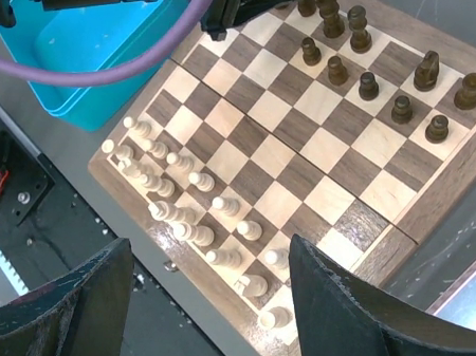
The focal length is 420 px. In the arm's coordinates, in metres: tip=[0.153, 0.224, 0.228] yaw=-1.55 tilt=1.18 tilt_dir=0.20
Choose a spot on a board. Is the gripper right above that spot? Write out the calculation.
Board: at (317, 164)
Where the gripper would land: (315, 279)
Error right in the picture ≈ 0.012 m
Error up in the picture ≈ 0.091 m
Picture right, in the arm's axes = (cos(yaw), sin(yaw)) = (cos(-1.55), sin(-1.55)) = (0.021, -1.000)
Picture up, in the arm's axes = (-sin(yaw), cos(yaw)) = (1.000, 0.021)
Move = error right × picture right + error up × picture up = 0.012 × (0.021, -1.000) + 0.091 × (1.000, 0.021) = (0.091, -0.010) m
Target = tip + move = (0.153, 0.224) + (0.091, -0.010) = (0.244, 0.214) m
Length of the move = √(0.091² + (-0.010)²) = 0.092 m
Lined up (within 0.02 m)? 0.092 ≥ 0.02, so no
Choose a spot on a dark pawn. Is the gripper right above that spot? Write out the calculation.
Dark pawn: at (468, 96)
Where the gripper would land: (315, 279)
Error right in the picture ≈ 0.122 m
Error up in the picture ≈ 0.121 m
Picture right, in the arm's axes = (cos(yaw), sin(yaw)) = (cos(-1.55), sin(-1.55)) = (0.021, -1.000)
Picture up, in the arm's axes = (-sin(yaw), cos(yaw)) = (1.000, 0.021)
Move = error right × picture right + error up × picture up = 0.122 × (0.021, -1.000) + 0.121 × (1.000, 0.021) = (0.124, -0.119) m
Target = tip + move = (0.153, 0.224) + (0.124, -0.119) = (0.277, 0.105) m
Length of the move = √(0.124² + (-0.119)²) = 0.172 m
Lined up (within 0.02 m)? 0.172 ≥ 0.02, so no
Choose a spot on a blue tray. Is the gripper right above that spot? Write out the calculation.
Blue tray: at (93, 38)
Where the gripper would land: (315, 279)
Error right in the picture ≈ -0.249 m
Error up in the picture ≈ 0.290 m
Picture right, in the arm's axes = (cos(yaw), sin(yaw)) = (cos(-1.55), sin(-1.55)) = (0.021, -1.000)
Picture up, in the arm's axes = (-sin(yaw), cos(yaw)) = (1.000, 0.021)
Move = error right × picture right + error up × picture up = -0.249 × (0.021, -1.000) + 0.290 × (1.000, 0.021) = (0.285, 0.255) m
Target = tip + move = (0.153, 0.224) + (0.285, 0.255) = (0.438, 0.479) m
Length of the move = √(0.285² + 0.255²) = 0.382 m
Lined up (within 0.02 m)? 0.382 ≥ 0.02, so no
